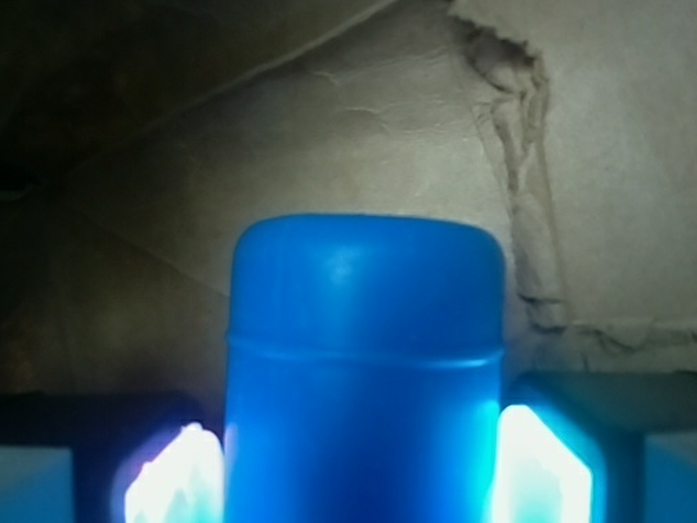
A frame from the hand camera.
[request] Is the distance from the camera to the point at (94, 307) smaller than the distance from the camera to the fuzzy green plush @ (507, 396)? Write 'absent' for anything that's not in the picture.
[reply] absent
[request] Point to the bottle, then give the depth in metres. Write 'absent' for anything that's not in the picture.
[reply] (361, 404), 0.06 m
